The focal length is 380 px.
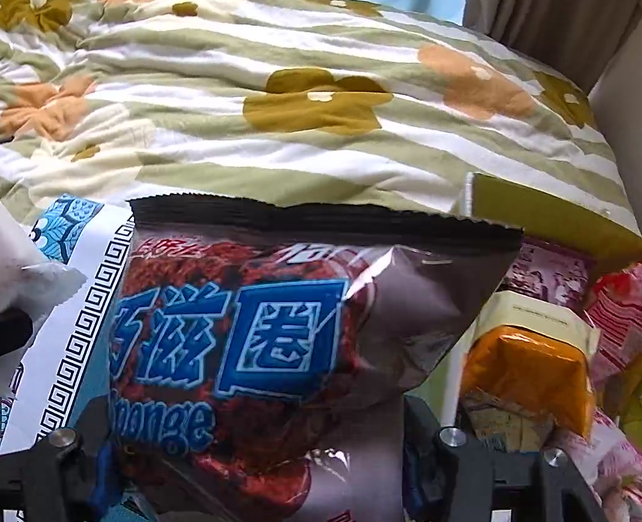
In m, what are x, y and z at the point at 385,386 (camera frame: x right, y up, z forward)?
(0.015, -0.027, 0.079)

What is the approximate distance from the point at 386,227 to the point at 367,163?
517mm

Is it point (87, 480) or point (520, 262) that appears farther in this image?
point (520, 262)

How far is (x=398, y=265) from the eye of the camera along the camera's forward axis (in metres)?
0.078

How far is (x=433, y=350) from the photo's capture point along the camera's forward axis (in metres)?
0.082

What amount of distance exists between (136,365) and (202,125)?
0.601 meters

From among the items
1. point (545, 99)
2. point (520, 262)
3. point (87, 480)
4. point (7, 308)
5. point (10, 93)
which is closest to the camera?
point (87, 480)

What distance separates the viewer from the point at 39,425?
22.1 centimetres

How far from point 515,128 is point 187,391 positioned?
32.51 inches

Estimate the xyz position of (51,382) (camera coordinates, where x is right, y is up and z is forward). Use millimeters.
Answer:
(-215, -102, 240)

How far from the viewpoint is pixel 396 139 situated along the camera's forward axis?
2.005 ft

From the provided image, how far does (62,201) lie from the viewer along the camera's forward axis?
1.073 ft

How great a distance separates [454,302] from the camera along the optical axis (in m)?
0.081

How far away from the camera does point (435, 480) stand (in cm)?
7.4

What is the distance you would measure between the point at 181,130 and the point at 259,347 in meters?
0.616

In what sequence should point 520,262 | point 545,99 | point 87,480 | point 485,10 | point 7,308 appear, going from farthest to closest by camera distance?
point 485,10
point 545,99
point 520,262
point 7,308
point 87,480

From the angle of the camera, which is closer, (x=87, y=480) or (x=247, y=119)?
(x=87, y=480)

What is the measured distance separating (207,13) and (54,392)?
2.762ft

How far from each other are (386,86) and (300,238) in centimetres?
69.7

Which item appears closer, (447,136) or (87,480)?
(87,480)

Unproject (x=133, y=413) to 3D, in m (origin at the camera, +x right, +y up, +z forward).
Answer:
(-0.041, -0.034, 0.072)

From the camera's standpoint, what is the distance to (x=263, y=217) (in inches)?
3.46

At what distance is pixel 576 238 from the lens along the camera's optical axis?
0.255 meters
